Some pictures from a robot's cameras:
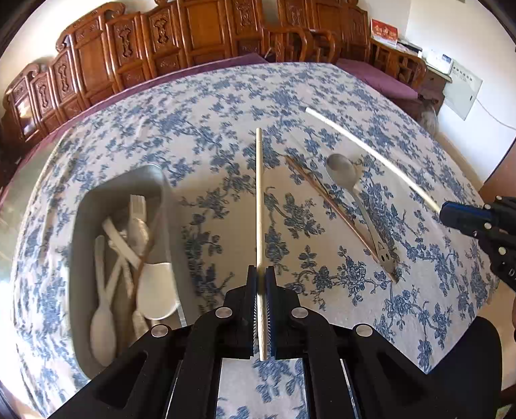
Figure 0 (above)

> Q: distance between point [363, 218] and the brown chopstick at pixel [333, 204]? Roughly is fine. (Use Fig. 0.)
41 mm.
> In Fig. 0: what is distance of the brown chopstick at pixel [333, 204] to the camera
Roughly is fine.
226 mm.
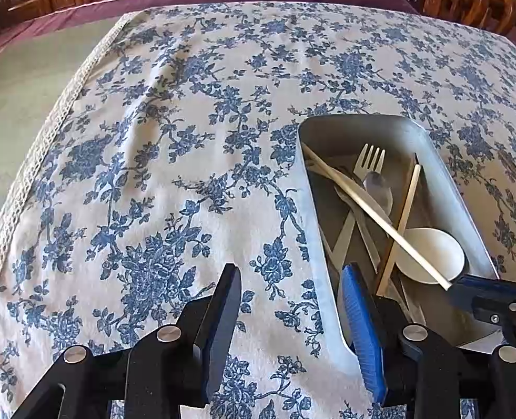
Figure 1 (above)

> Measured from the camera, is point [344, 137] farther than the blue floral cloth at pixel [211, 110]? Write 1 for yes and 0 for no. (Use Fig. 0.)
0
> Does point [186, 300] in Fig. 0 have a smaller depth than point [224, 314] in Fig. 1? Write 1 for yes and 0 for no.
0
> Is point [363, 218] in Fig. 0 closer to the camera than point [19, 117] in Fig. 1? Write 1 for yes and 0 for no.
1
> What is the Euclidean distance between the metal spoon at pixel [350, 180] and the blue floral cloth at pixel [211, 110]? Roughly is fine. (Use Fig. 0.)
288 mm.
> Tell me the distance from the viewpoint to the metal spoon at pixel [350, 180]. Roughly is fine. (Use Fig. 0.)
245 mm.
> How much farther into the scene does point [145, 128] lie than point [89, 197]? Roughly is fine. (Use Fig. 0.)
159 mm.
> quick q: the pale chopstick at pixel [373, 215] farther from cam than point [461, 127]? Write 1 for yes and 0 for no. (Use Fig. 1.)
0
